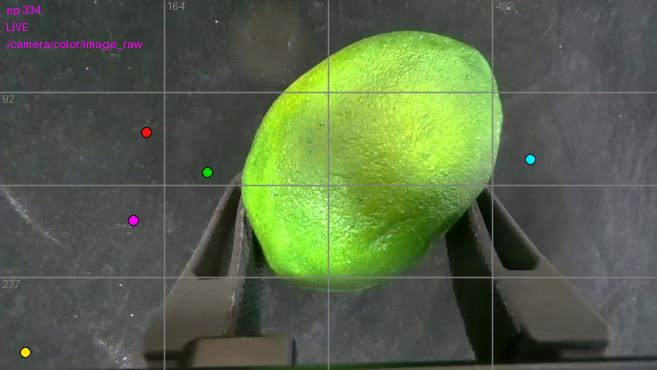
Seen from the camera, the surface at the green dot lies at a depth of 12.9 centimetres.
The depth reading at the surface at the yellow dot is 11.6 centimetres.
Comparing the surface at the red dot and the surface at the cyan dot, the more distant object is the surface at the cyan dot.
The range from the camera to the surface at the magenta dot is 12.2 centimetres.
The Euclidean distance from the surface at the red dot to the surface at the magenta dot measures 3.3 centimetres.
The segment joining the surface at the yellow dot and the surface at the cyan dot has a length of 24.2 centimetres.
